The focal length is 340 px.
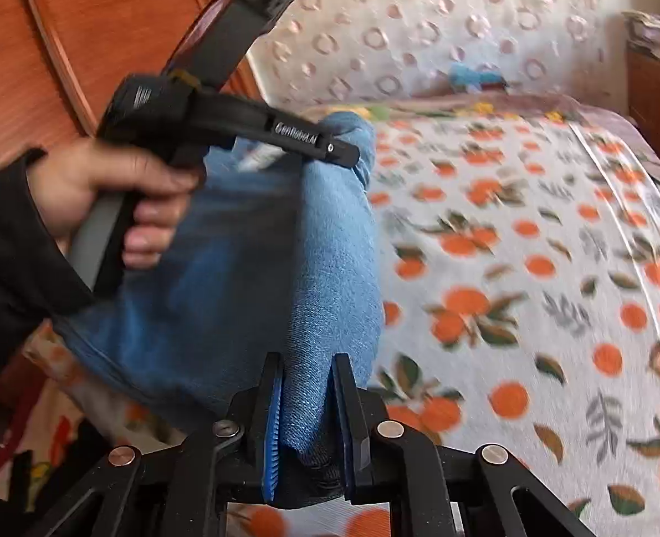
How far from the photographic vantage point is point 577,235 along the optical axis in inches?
8.48

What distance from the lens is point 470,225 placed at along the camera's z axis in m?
0.260

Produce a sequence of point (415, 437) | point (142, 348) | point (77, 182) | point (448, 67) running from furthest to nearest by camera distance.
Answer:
point (448, 67) > point (142, 348) > point (77, 182) > point (415, 437)

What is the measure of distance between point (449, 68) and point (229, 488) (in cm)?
217.9

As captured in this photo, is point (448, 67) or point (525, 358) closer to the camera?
point (525, 358)

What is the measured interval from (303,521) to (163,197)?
18.8cm

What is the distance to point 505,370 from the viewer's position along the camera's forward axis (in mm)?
160

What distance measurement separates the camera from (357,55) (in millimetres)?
1818

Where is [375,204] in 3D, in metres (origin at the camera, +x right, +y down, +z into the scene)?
(0.042, -0.059, 0.316)

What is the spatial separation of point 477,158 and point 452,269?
0.178 metres

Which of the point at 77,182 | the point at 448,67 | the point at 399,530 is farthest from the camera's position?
the point at 448,67

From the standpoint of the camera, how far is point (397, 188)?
0.328 m

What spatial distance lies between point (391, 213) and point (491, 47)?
6.353 feet

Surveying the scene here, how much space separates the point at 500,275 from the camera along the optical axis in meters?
0.211

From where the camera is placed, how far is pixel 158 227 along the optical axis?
187 millimetres

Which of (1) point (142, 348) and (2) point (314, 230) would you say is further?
(1) point (142, 348)

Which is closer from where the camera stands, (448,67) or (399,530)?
(399,530)

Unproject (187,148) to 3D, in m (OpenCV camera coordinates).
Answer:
(-0.074, -0.064, 0.164)

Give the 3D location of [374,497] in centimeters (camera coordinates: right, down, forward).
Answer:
(1.1, 5.2, 6.6)

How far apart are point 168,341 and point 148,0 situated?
1.223 m

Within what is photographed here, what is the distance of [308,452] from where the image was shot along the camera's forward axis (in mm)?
96

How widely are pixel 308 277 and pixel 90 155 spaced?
13.0cm

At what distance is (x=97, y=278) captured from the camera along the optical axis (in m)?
0.170
